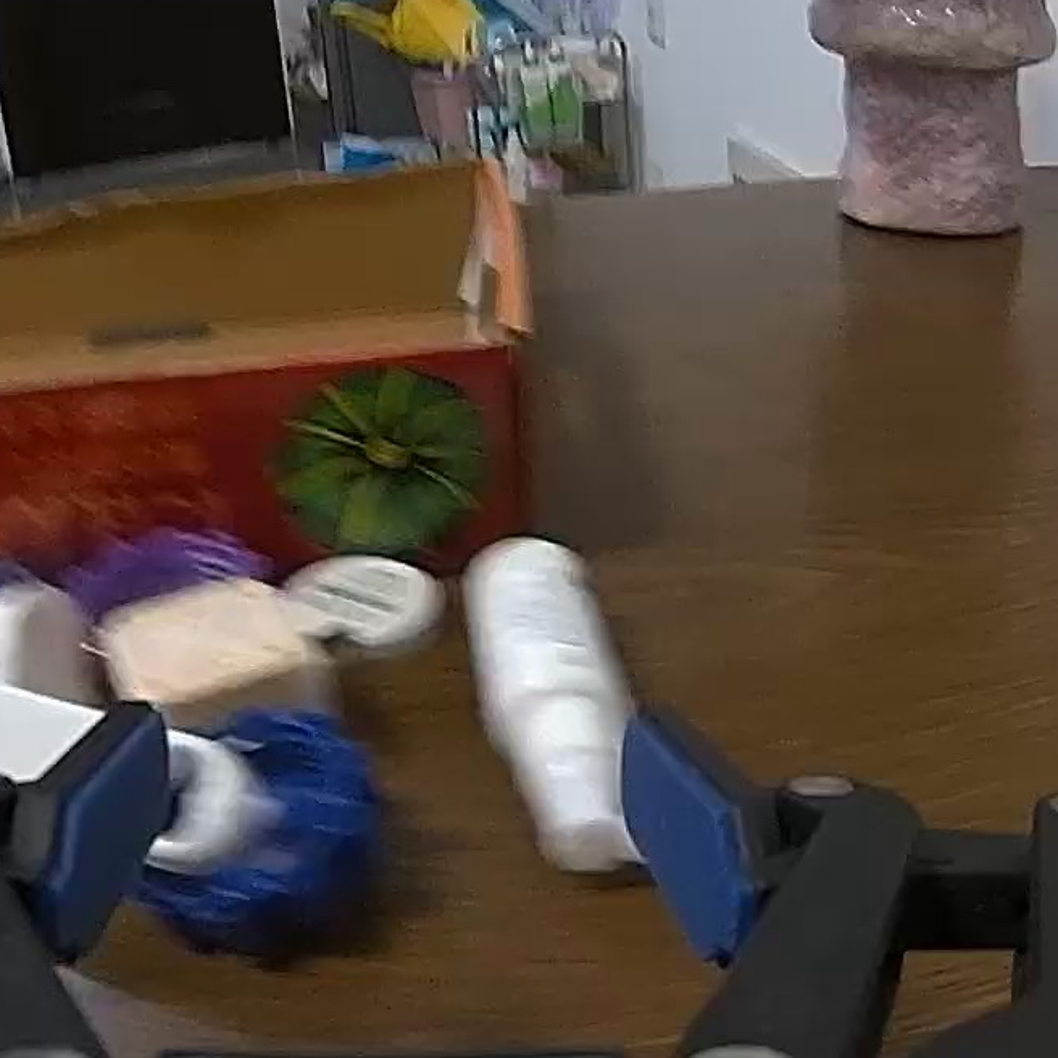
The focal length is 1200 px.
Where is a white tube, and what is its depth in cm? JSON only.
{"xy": [553, 702], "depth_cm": 24.9}
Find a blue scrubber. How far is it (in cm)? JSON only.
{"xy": [279, 847], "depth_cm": 21.4}
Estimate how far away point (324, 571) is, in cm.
33.5
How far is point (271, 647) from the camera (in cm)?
26.5
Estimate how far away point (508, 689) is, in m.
0.257
